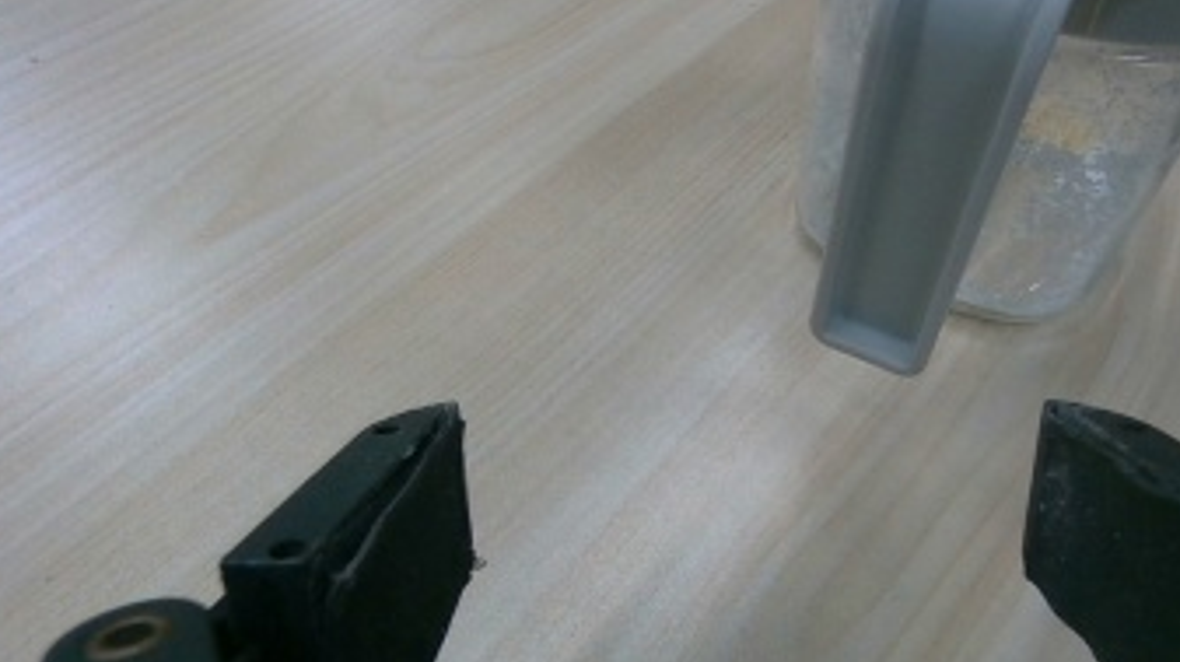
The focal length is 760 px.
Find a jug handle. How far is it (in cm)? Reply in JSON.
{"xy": [964, 29], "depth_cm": 9.8}
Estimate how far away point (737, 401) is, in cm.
16.2
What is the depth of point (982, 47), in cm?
9.8
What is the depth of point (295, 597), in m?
0.062
